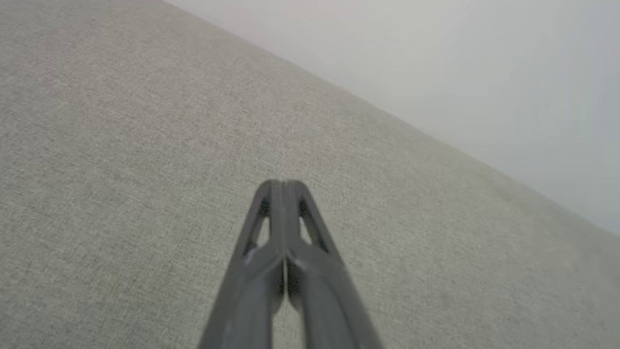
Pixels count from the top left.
1. Tell me the distance from the camera to point x=412, y=139. Measure in centimeters.
45.3 cm
2. Tell me the distance from the camera to point x=566, y=278. Measure in centimeters.
37.6 cm
3. Tell me the distance from the camera to point x=388, y=239. Measure in centimeters.
29.6 cm
4. Tell me the distance from the camera to point x=104, y=230. Measure in centimeters.
20.6 cm
5. Tell me the distance from the camera to point x=53, y=229. Measure in centimeters.
19.5 cm
6. Tell me the distance from the camera to point x=50, y=80. Measure in centimeters.
26.3 cm
7. Please tell me the depth of point x=211, y=100 as seen from the camera. Measure in centimeters.
32.5 cm
